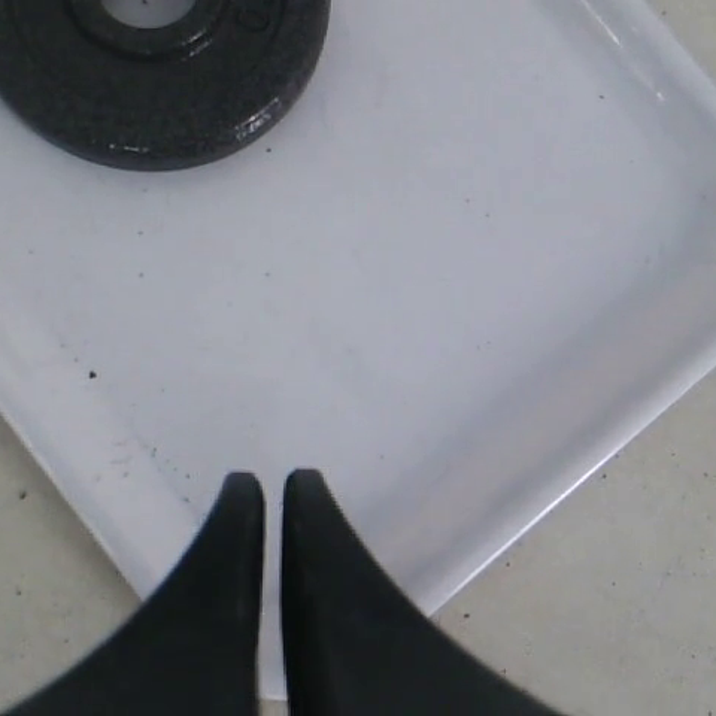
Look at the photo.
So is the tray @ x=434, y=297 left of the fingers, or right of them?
Right, judging by the image.
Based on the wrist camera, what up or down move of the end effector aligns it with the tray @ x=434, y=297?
Target offset 10 mm up.
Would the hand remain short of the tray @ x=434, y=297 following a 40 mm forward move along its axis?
yes
